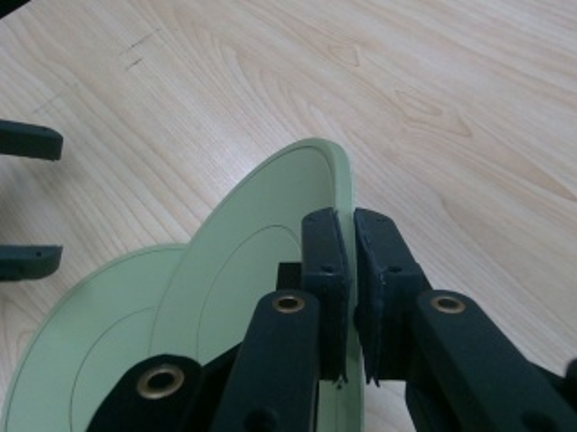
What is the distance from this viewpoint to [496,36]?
279mm

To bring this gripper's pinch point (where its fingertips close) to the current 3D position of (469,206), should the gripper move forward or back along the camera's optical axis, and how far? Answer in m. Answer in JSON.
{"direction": "forward", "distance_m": 0.114}

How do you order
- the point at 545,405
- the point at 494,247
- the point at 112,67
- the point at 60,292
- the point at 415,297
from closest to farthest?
1. the point at 545,405
2. the point at 415,297
3. the point at 494,247
4. the point at 60,292
5. the point at 112,67

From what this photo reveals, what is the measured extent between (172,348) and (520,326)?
17.9 centimetres

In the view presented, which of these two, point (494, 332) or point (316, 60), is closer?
point (494, 332)

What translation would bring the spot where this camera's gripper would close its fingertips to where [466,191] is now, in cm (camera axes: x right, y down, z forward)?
(9.2, -2.1, 11.8)

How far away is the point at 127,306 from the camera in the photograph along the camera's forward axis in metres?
0.23

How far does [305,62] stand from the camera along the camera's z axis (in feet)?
0.98

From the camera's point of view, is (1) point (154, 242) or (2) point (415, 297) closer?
(2) point (415, 297)

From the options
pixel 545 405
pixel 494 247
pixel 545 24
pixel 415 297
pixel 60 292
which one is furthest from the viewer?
pixel 545 24

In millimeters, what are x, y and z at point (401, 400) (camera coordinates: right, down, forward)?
(55, 91, 189)

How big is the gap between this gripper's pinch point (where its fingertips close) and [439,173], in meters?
0.15

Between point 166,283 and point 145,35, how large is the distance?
0.783 feet

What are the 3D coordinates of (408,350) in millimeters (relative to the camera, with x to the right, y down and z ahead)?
(24, 27, 77)

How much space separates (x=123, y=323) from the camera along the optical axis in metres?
0.22

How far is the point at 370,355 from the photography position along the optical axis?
0.262ft

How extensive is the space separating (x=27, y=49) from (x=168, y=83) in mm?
159

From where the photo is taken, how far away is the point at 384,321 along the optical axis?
76mm

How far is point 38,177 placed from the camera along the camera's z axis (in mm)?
297

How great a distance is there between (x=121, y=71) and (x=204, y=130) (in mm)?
108

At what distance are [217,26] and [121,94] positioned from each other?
9.9cm

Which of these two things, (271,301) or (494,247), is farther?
(494,247)

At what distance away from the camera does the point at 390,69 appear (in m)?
0.28

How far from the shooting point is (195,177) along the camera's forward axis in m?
0.27

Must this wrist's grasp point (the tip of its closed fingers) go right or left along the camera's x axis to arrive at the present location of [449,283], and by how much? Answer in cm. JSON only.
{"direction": "right", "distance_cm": 7.3}

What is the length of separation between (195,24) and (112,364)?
0.28m

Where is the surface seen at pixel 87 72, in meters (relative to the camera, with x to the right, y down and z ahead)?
(-0.169, -0.121, 0.339)
